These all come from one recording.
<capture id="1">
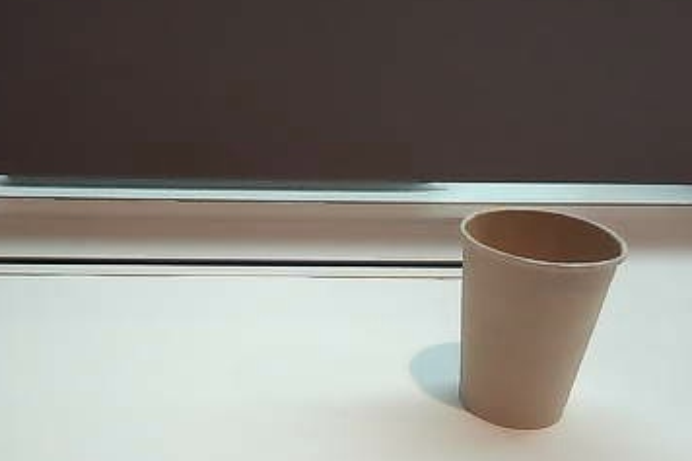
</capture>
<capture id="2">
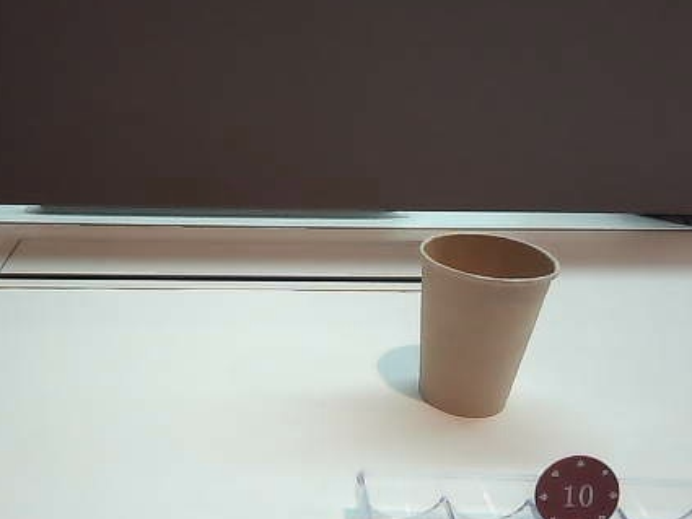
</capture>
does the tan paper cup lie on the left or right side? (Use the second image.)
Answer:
Right.
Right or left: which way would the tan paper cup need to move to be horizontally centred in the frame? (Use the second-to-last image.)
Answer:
Left.
